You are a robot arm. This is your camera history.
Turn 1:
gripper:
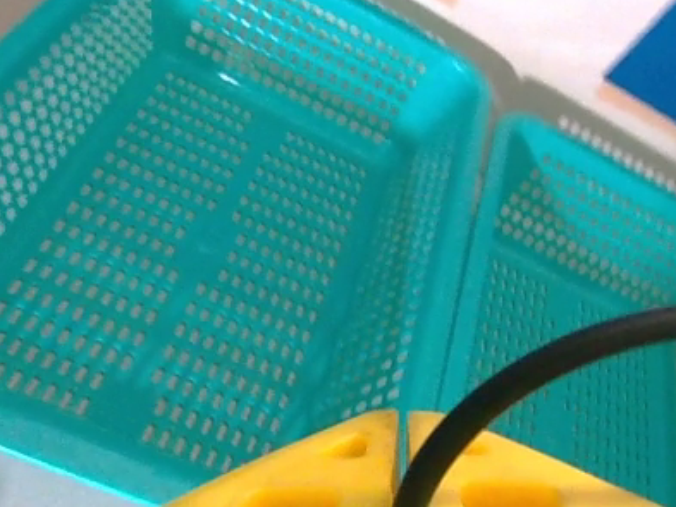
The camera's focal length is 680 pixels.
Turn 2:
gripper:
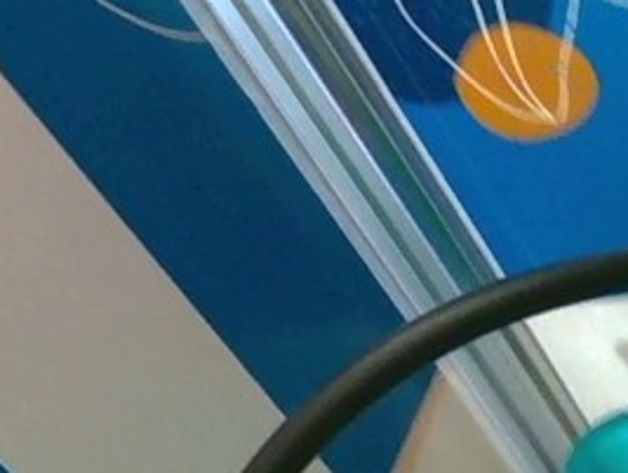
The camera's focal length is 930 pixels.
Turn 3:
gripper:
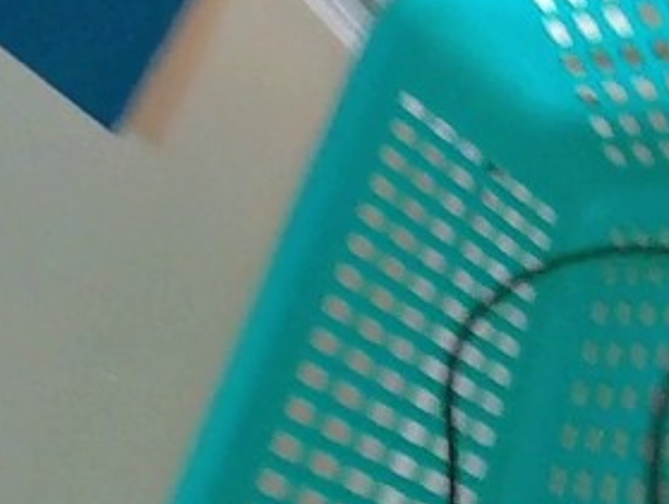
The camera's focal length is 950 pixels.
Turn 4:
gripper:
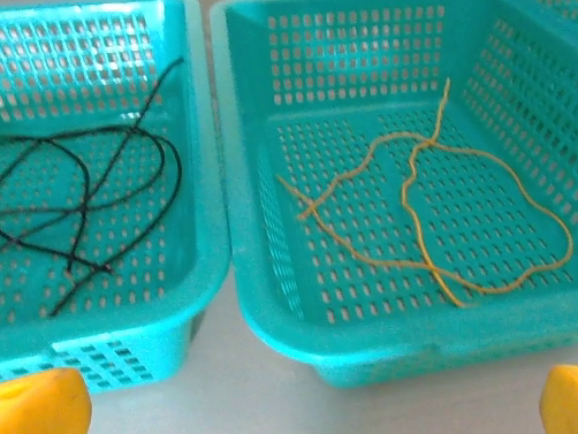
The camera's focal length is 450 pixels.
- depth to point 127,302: 28.8 centimetres
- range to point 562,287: 28.3 centimetres
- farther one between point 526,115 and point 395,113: point 395,113
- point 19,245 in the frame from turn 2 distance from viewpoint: 33.3 centimetres
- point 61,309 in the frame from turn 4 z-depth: 28.5 centimetres
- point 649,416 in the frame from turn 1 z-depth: 50.7 centimetres
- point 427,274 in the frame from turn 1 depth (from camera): 37.8 centimetres
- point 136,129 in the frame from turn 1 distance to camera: 46.5 centimetres
